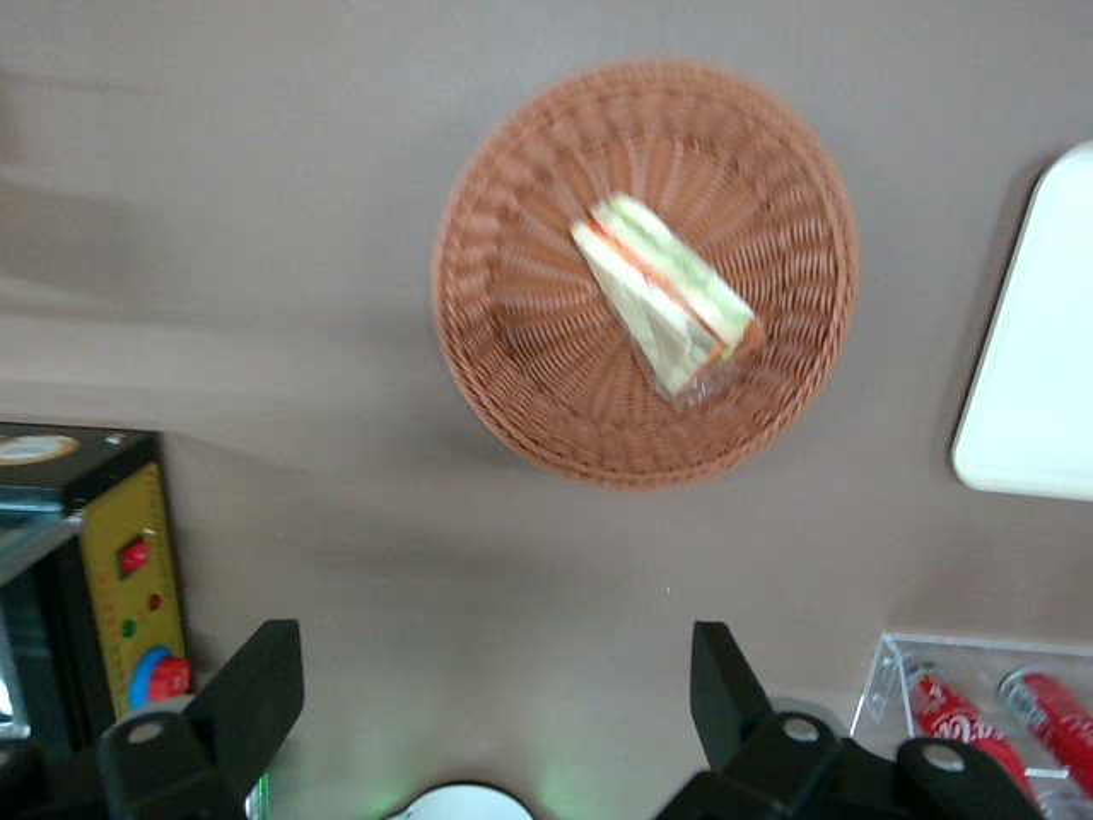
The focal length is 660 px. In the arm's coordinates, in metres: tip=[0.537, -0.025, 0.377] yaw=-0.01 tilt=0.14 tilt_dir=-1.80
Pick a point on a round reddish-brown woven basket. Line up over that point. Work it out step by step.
Round reddish-brown woven basket: at (513, 323)
Going straight down, the gripper lands at: (545, 347)
Error right in the picture ≈ -0.024 m
Error up in the picture ≈ 0.020 m
Picture right, in the arm's axes = (cos(yaw), sin(yaw)) = (cos(-0.01), sin(-0.01)) = (1.000, -0.010)
Picture up, in the arm's axes = (-sin(yaw), cos(yaw)) = (0.010, 1.000)
Move = error right × picture right + error up × picture up = -0.024 × (1.000, -0.010) + 0.020 × (0.010, 1.000) = (-0.024, 0.020) m
Goal = tip + move = (0.537, -0.025) + (-0.024, 0.020) = (0.513, -0.005) m
Length of the move = √((-0.024)² + 0.020²) = 0.031 m
Lined up before moving (within 0.02 m)? 0.031 ≥ 0.02, so no
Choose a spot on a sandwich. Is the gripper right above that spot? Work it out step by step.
Sandwich: at (666, 299)
Going straight down, the gripper lands at: (545, 347)
Error right in the picture ≈ 0.079 m
Error up in the picture ≈ 0.048 m
Picture right, in the arm's axes = (cos(yaw), sin(yaw)) = (cos(-0.01), sin(-0.01)) = (1.000, -0.010)
Picture up, in the arm's axes = (-sin(yaw), cos(yaw)) = (0.010, 1.000)
Move = error right × picture right + error up × picture up = 0.079 × (1.000, -0.010) + 0.048 × (0.010, 1.000) = (0.079, 0.047) m
Goal = tip + move = (0.537, -0.025) + (0.079, 0.047) = (0.616, 0.022) m
Length of the move = √(0.079² + 0.047²) = 0.092 m
Lined up (within 0.02 m)? 0.092 ≥ 0.02, so no
